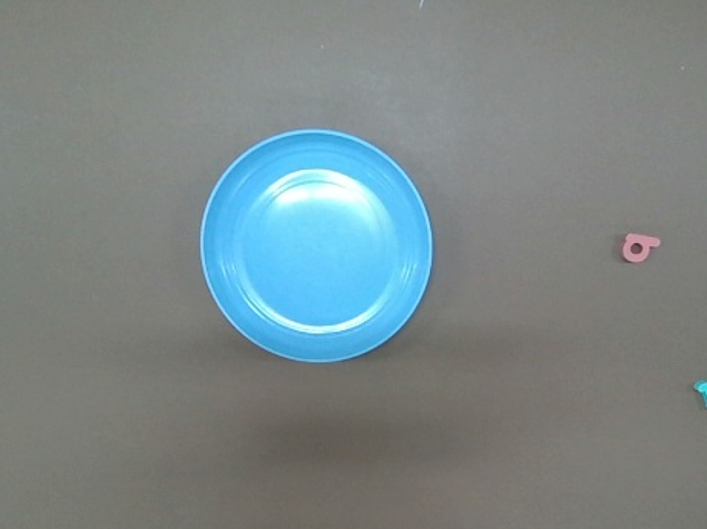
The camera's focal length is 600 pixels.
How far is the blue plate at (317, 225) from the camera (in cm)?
50.9
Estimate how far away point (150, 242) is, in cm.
52.2
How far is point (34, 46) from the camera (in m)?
0.484
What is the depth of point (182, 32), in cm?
48.6
